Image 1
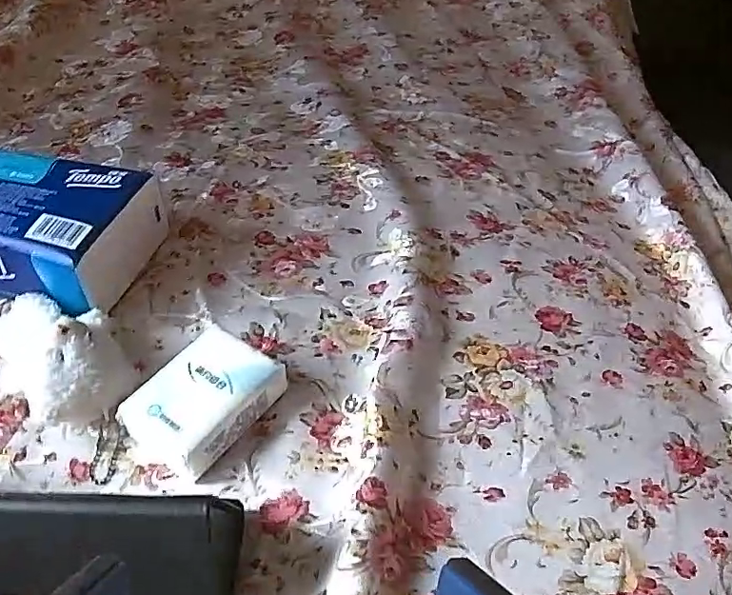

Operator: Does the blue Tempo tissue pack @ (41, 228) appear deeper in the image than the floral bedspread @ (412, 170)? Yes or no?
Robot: No
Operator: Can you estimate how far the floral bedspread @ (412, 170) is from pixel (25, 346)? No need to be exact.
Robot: 12 inches
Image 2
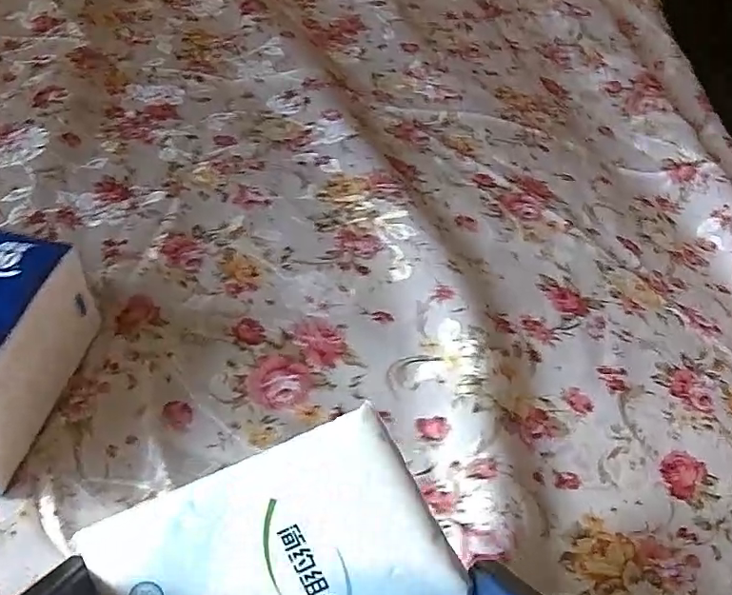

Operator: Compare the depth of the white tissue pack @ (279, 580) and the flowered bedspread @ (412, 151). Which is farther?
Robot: The flowered bedspread
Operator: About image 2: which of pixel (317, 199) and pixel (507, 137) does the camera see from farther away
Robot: Pixel (507, 137)
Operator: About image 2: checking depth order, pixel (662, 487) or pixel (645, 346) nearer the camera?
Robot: Pixel (662, 487)
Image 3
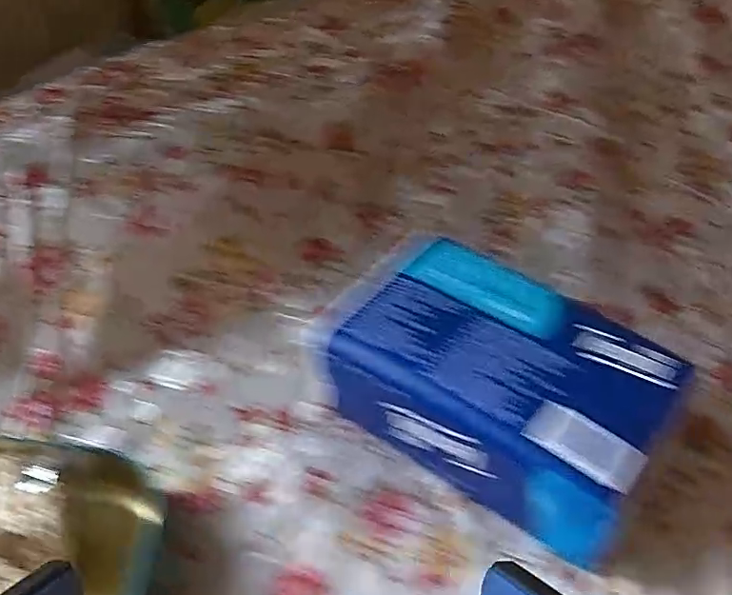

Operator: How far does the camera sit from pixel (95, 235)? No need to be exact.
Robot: 15 inches
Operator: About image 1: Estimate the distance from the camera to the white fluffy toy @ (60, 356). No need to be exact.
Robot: 13 inches
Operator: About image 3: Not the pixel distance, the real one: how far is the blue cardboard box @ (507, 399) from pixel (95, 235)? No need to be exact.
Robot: 9 inches
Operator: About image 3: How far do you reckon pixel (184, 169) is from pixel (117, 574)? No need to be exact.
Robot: 9 inches
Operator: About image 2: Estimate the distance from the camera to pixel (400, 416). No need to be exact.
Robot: 11 inches
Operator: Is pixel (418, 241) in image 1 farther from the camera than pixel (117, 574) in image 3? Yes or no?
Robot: Yes
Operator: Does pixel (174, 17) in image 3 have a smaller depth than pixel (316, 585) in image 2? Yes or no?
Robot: No
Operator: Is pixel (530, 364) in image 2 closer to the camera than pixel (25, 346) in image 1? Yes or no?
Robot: Yes
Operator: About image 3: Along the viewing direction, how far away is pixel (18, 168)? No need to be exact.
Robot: 15 inches
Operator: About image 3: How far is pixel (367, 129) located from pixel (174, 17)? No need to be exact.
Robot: 14 inches
